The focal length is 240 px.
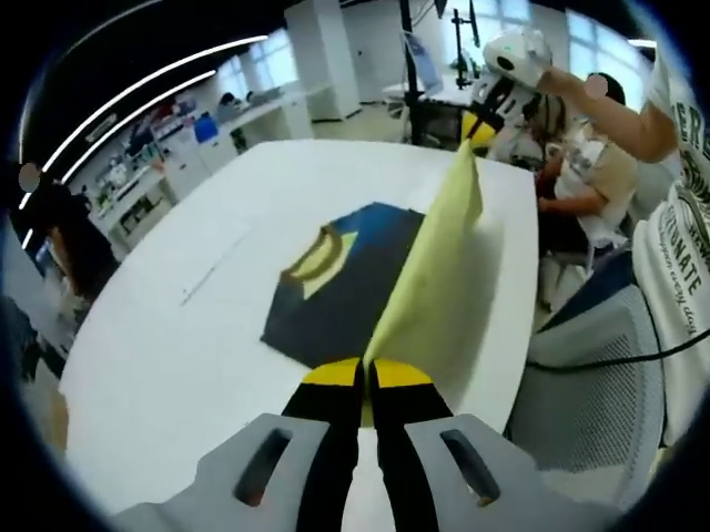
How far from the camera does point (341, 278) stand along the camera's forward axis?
1.177 feet

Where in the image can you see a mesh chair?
(599,377)

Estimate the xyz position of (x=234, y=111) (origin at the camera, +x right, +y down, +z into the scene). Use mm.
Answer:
(-2027, -2321, 2704)

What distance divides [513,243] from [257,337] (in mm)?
447

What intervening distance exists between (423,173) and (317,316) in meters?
0.43

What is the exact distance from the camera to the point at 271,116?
97.12 inches

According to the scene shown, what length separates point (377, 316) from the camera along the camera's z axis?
1.012 feet

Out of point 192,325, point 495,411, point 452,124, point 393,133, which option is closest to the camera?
point 495,411

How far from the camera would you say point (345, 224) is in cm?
44.4

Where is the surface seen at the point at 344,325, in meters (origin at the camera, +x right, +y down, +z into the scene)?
(-0.027, 0.087, 0.306)

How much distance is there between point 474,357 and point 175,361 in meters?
0.48

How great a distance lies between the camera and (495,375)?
0.23 metres

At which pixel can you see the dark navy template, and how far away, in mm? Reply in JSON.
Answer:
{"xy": [338, 283], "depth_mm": 354}

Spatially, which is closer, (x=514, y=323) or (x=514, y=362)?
(x=514, y=362)

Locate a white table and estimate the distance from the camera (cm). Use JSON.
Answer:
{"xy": [189, 344], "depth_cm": 31.0}

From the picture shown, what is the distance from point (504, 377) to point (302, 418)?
263 millimetres

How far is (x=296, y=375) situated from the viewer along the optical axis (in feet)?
0.88

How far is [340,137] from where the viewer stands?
3.00 m

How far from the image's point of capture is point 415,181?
1.713ft

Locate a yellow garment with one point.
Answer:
(436, 266)

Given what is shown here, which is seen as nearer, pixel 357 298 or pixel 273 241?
pixel 357 298
